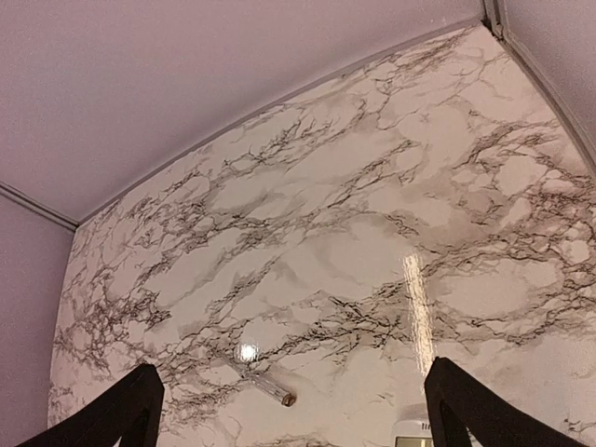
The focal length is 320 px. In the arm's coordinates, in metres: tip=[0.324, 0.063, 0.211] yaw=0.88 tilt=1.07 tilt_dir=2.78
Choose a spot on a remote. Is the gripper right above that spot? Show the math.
Remote: pixel (413, 429)
Going straight down, the gripper lands at: (413, 376)
Gap right in the image ~ -0.001 m
Gap up in the image ~ -0.046 m
Image right, in the arm's axes = (cos(yaw), sin(yaw)) = (cos(0.88), sin(0.88)) = (0.637, 0.771)
Image up, in the arm's axes = (-sin(yaw), cos(yaw)) = (-0.771, 0.637)
Move = gap right * image right + gap up * image up = -0.001 * (0.637, 0.771) + (-0.046) * (-0.771, 0.637) = (0.035, -0.030) m
Goal = tip + move = (0.324, 0.063) + (0.035, -0.030) = (0.359, 0.033) m
Distance to move = sqrt(0.035**2 + (-0.030)**2) = 0.046 m
Lined up (within 0.02 m)? 0.046 >= 0.02, so no
